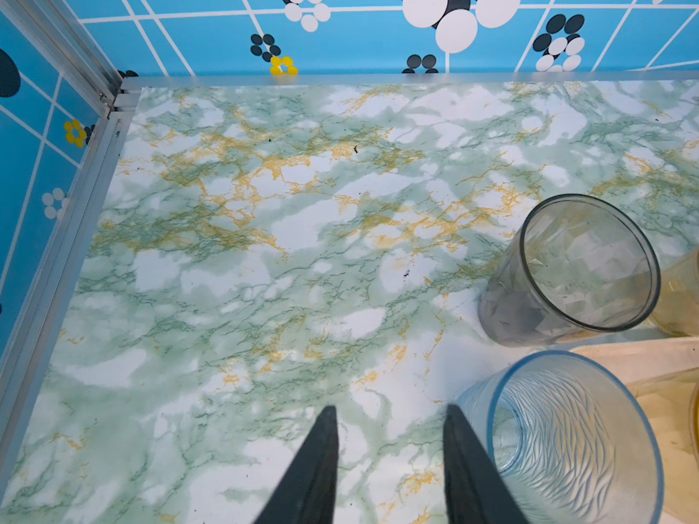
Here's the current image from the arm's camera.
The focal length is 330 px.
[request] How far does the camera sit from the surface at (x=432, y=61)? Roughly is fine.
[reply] The surface at (x=432, y=61) sits about 44 centimetres away.
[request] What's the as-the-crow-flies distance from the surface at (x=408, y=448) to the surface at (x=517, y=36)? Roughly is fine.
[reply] About 48 centimetres apart.
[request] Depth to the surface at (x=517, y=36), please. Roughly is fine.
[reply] Around 41 centimetres.
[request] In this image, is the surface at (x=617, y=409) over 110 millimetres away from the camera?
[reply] yes
